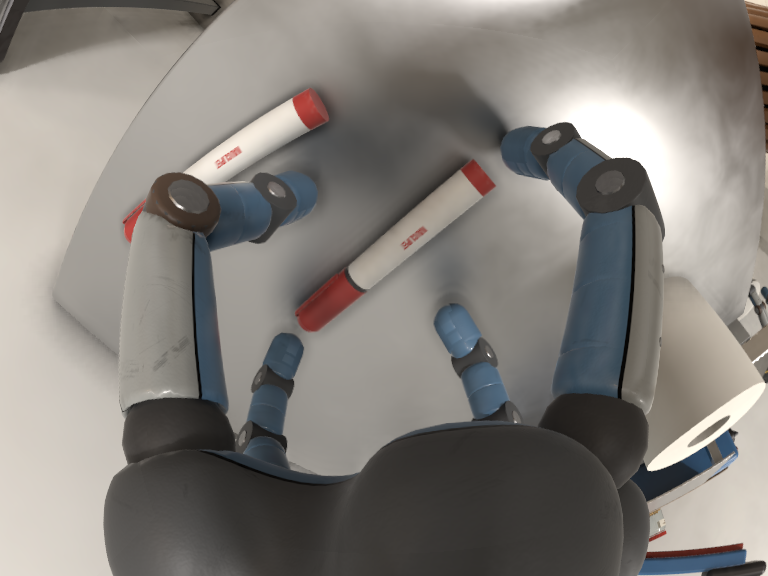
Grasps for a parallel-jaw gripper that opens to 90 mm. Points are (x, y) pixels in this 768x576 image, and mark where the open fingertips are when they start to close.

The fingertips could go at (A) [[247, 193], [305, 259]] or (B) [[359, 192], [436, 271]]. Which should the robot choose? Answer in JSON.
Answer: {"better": "B", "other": "misses"}

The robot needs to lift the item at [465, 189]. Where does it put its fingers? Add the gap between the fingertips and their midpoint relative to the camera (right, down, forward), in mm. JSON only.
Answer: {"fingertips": [[356, 227], [406, 270]], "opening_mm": 38, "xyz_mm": [-1, -20, 179]}

